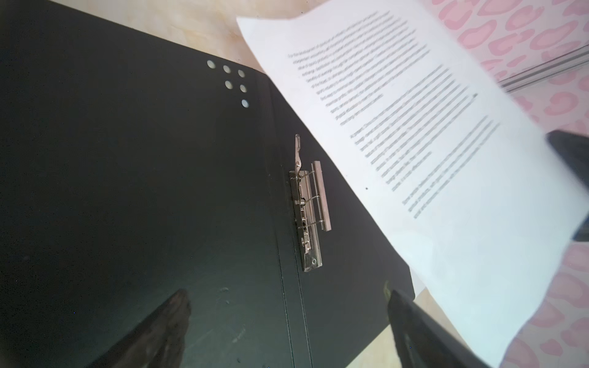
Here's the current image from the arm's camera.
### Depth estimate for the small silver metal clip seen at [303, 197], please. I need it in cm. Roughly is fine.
21

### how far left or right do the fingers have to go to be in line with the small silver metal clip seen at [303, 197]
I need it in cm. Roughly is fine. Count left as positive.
-2

